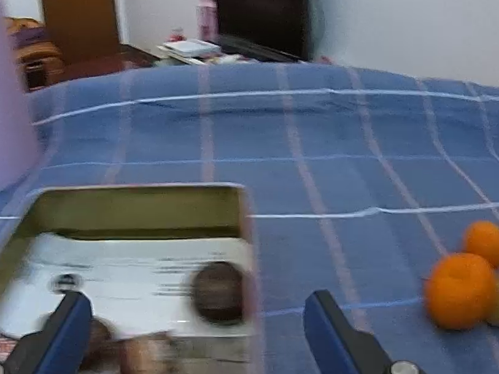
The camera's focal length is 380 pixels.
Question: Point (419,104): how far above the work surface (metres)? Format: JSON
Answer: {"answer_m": 0.038}

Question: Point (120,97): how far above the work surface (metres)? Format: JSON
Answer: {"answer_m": 0.039}

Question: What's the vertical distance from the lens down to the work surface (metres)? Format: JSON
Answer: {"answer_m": 0.176}

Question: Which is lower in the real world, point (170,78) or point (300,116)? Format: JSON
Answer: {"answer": "point (300,116)"}

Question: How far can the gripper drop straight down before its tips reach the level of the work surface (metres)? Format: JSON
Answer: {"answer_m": 0.073}

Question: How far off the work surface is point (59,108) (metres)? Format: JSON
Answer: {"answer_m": 0.030}

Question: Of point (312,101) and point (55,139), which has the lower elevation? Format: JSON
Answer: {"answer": "point (55,139)"}

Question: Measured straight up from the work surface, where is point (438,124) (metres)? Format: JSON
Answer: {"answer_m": 0.022}

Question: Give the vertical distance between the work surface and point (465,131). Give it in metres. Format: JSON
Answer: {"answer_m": 0.017}

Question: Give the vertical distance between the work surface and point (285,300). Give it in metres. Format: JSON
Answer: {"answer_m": 0.000}

